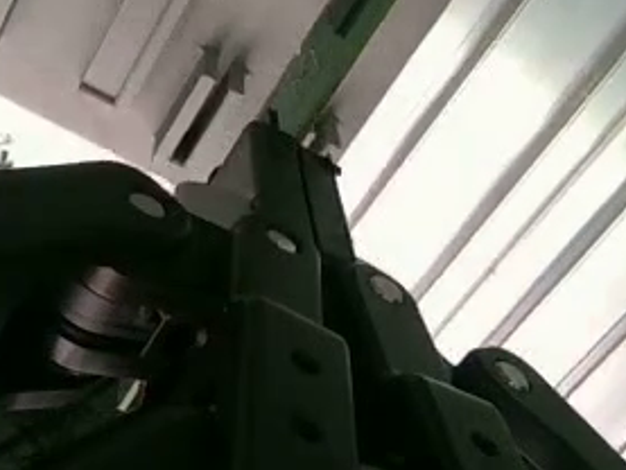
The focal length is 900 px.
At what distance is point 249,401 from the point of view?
0.277ft

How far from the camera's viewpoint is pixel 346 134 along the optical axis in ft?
1.013

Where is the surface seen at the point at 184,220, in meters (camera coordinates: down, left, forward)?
(-0.002, 0.017, 0.118)

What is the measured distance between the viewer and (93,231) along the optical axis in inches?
4.10

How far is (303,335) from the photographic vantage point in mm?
100

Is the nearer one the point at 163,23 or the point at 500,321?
the point at 163,23

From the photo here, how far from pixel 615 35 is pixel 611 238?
7.7 cm

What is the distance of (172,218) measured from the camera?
0.384 feet

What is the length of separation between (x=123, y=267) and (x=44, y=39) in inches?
7.83

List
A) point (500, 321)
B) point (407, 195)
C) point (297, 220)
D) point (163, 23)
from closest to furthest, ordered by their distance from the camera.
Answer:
point (297, 220) < point (163, 23) < point (407, 195) < point (500, 321)

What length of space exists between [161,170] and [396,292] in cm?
18.9

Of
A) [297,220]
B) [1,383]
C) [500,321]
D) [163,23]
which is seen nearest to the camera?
[1,383]

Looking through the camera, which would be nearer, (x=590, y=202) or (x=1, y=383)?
(x=1, y=383)

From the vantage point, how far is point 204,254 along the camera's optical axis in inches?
4.76

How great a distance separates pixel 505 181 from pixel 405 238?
4.1 centimetres

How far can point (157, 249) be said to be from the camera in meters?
0.112

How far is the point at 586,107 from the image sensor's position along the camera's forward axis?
316 mm

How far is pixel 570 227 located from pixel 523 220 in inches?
0.70

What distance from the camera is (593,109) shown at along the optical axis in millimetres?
317

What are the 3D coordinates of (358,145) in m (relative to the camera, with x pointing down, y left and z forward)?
(-0.031, -0.015, 0.318)

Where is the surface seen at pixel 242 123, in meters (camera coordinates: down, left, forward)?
(-0.037, 0.024, 0.299)

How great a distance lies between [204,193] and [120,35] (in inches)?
6.00

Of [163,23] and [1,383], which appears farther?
[163,23]
